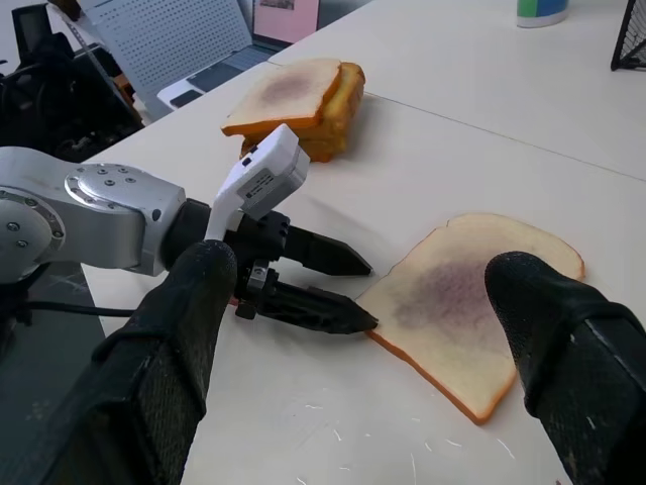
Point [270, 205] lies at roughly 233 millimeters from the camera.
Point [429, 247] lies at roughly 292 millimeters from the camera.
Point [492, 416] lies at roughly 214 millimeters from the camera.
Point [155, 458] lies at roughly 63 millimeters from the camera.
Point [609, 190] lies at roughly 300 millimeters from the camera.
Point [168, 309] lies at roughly 71 millimeters from the camera.
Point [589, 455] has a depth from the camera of 65 millimeters.
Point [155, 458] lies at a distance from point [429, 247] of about 255 millimeters.
